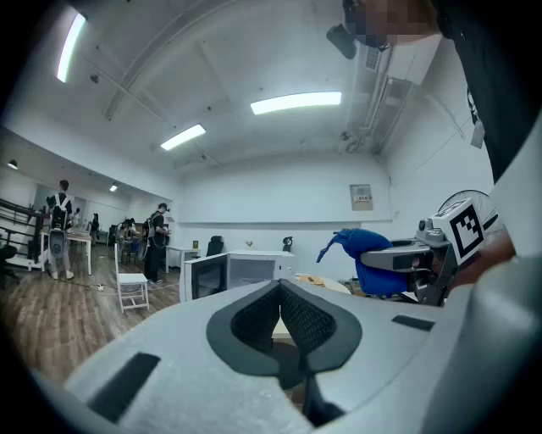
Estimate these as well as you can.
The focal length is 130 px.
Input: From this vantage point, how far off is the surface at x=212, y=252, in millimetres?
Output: 2811 millimetres
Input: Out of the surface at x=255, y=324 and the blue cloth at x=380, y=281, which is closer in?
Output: the surface at x=255, y=324
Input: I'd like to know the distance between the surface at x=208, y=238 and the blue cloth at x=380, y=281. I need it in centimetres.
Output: 352.1 centimetres
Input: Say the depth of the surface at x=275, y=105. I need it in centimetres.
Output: 140.5 centimetres
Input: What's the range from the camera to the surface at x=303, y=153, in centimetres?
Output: 269.8 centimetres
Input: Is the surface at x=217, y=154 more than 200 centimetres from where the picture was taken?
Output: yes
